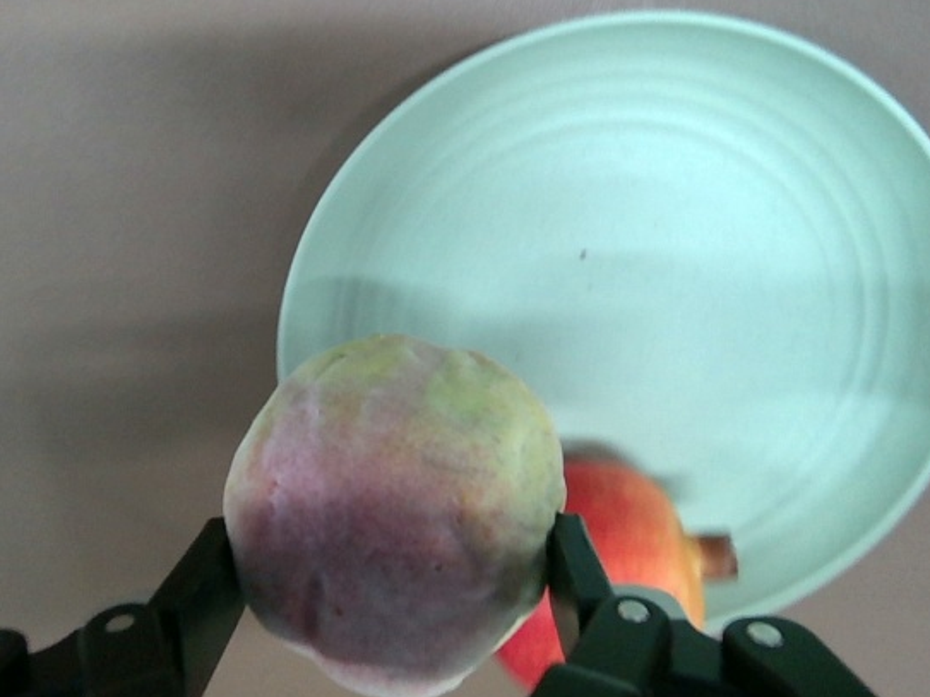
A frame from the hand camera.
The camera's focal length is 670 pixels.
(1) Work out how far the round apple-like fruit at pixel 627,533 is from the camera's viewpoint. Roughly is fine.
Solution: 204 mm
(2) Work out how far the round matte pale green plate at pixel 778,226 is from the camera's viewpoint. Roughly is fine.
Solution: 212 mm
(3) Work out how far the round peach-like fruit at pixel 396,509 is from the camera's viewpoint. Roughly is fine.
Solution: 121 mm
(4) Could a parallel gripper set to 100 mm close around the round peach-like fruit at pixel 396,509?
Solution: yep
